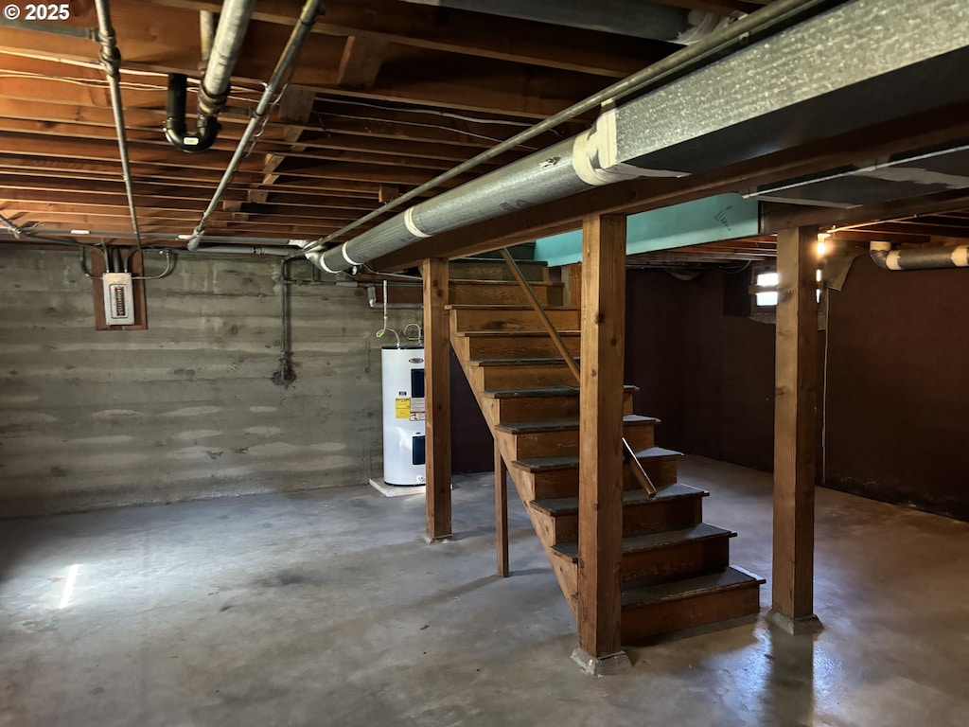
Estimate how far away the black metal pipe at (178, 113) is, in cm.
182.4
